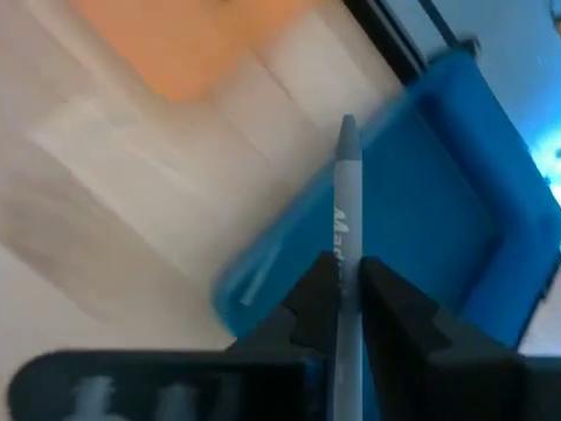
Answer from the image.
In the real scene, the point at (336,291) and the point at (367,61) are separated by 28.2 centimeters, point to point.
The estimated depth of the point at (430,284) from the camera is 32.1 centimeters.
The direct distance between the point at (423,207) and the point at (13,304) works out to 29.5 centimeters.
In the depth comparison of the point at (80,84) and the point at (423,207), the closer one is the point at (80,84).
